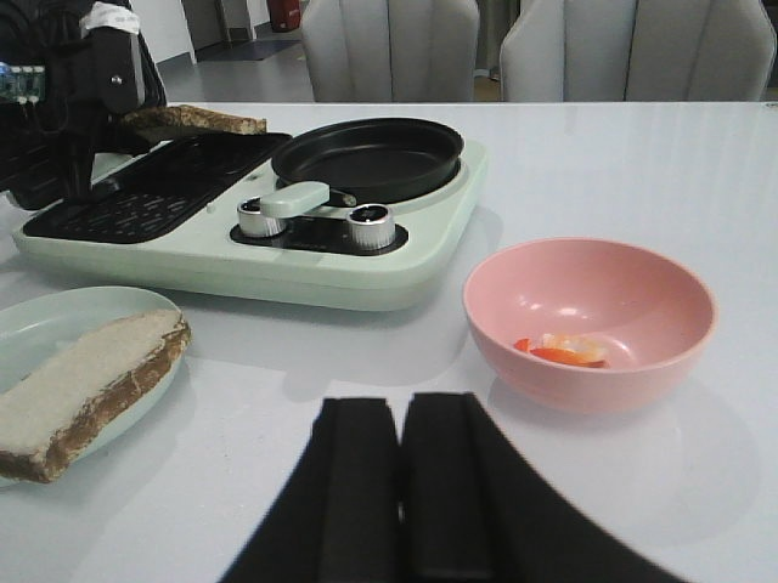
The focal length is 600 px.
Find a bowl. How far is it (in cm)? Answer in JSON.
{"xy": [614, 294], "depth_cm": 37.9}
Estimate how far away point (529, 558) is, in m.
0.066
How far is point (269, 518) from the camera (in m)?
0.077
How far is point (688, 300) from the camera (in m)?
0.337
